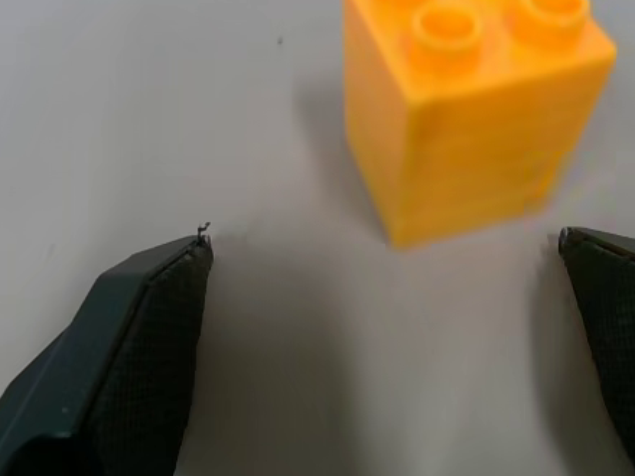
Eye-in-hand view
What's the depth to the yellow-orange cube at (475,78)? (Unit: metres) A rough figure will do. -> approximately 0.07 metres
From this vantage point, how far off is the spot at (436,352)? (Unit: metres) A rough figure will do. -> approximately 0.09 metres
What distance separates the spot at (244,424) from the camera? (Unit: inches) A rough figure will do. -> approximately 3 inches
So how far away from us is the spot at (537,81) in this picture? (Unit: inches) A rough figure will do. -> approximately 3 inches
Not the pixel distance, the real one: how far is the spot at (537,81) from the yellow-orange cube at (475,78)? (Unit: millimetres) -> approximately 9 millimetres
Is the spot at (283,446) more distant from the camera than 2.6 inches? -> yep
